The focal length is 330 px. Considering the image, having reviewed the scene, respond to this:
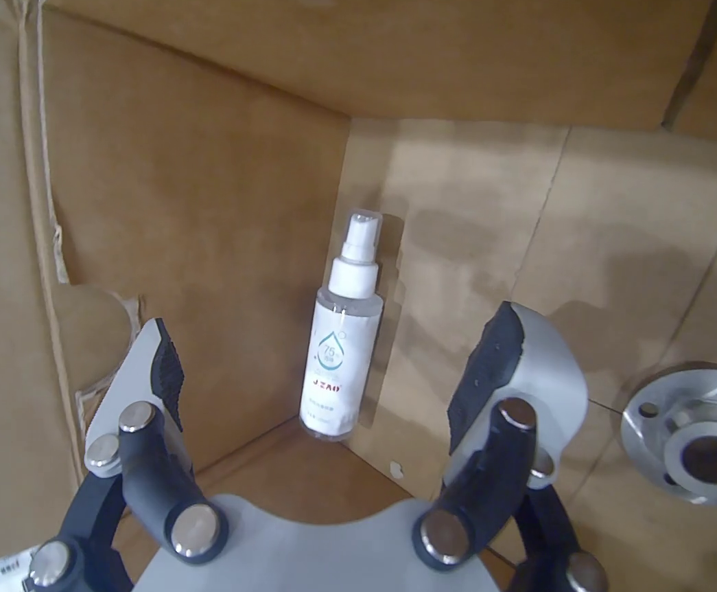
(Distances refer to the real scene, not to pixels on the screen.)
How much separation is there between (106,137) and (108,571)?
12.6 centimetres

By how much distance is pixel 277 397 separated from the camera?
22.9cm

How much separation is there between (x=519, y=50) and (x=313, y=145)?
11.6 centimetres

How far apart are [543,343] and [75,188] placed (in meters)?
0.152

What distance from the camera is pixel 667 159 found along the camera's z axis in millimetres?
121

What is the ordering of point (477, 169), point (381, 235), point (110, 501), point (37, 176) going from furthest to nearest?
point (381, 235) > point (477, 169) > point (37, 176) > point (110, 501)

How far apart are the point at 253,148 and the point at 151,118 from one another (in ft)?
0.150

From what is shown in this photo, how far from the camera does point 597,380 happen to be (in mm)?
146

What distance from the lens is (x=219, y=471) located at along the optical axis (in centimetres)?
19.5

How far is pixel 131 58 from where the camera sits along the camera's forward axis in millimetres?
101

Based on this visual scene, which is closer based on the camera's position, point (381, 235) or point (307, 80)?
point (307, 80)

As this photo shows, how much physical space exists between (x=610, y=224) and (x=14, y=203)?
0.214 m

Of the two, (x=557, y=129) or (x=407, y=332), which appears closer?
(x=557, y=129)

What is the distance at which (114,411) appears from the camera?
80 millimetres

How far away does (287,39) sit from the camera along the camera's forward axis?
0.309 feet

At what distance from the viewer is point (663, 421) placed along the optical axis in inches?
4.93

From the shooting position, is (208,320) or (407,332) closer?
(208,320)

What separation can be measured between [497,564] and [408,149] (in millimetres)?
234

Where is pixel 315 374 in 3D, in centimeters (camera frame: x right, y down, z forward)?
(-2.7, 4.7, 19.2)

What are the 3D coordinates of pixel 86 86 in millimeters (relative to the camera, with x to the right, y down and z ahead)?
(-86, -67, 94)

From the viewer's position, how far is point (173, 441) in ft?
0.249

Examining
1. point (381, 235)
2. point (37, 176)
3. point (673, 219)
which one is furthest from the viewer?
point (381, 235)

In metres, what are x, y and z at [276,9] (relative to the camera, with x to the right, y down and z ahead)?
(-0.020, -0.070, 0.078)
